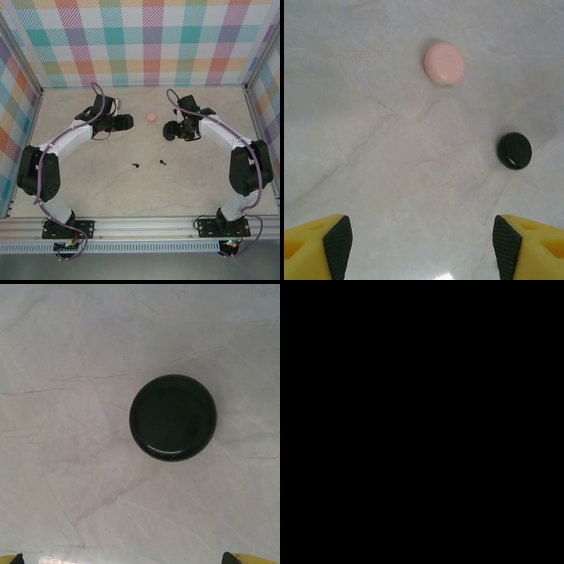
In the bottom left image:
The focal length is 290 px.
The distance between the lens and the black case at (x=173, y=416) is 15.8 centimetres.
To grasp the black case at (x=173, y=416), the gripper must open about 4.8 centimetres.
